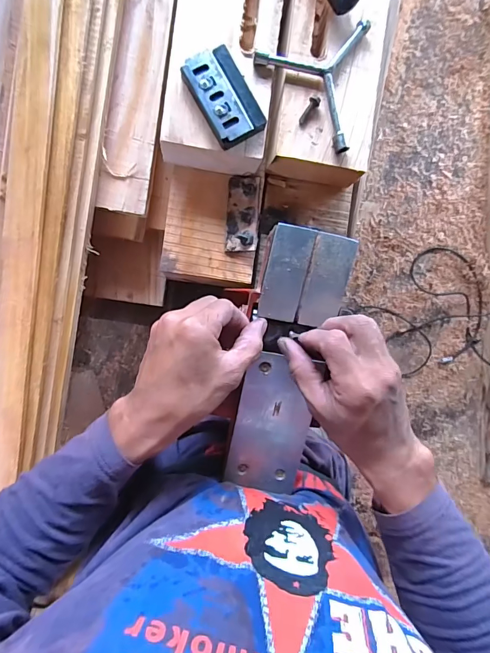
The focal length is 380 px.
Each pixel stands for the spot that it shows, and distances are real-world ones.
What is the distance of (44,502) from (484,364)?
5.026ft

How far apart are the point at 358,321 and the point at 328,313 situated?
0.162 ft

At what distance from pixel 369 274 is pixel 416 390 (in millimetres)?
457

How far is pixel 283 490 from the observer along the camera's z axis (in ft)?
1.31

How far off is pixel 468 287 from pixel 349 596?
138.8 cm

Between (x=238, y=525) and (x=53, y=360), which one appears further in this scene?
(x=53, y=360)

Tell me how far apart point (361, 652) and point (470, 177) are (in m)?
1.55

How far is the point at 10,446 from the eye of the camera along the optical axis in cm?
38.6

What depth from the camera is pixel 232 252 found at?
41.1cm

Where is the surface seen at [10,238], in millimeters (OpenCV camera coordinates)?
(-226, -84, 367)

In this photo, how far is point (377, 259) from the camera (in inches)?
53.85

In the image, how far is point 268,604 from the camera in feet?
0.83

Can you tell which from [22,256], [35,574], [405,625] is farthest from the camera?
[22,256]

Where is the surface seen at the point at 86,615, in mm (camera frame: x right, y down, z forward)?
(-91, 166, 219)

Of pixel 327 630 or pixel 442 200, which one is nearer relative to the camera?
pixel 327 630

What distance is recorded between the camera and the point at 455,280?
1391 mm

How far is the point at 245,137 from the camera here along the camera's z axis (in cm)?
35.0

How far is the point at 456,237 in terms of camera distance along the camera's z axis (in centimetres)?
138.0

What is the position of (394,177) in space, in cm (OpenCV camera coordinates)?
(53.1, -52.9, 135.5)

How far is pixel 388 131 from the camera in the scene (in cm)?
133.9

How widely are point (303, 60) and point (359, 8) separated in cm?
8.1

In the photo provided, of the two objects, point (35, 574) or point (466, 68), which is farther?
point (466, 68)

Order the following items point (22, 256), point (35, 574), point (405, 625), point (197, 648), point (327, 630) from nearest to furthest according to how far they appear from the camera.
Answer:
point (197, 648)
point (327, 630)
point (405, 625)
point (35, 574)
point (22, 256)
